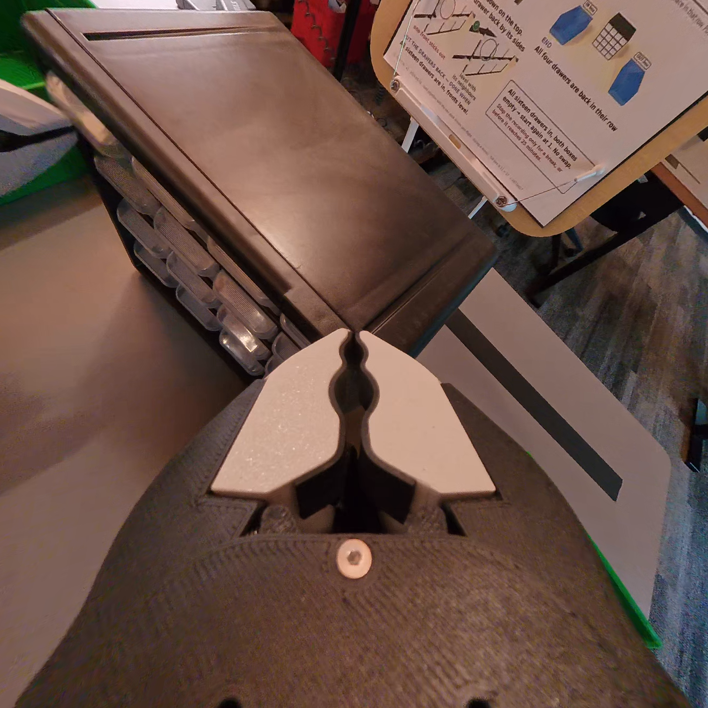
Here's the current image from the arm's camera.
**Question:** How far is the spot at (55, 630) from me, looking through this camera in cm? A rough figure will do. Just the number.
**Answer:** 22

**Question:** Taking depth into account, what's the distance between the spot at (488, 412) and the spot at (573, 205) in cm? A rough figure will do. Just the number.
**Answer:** 28

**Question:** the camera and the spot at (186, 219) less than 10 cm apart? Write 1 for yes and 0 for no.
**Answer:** 0

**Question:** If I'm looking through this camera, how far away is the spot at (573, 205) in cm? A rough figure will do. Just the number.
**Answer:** 33

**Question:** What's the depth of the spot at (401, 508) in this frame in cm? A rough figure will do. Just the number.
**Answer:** 7

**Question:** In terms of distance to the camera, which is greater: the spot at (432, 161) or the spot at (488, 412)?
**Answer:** spot at (432, 161)

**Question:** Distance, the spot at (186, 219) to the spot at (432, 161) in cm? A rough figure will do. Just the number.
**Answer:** 206

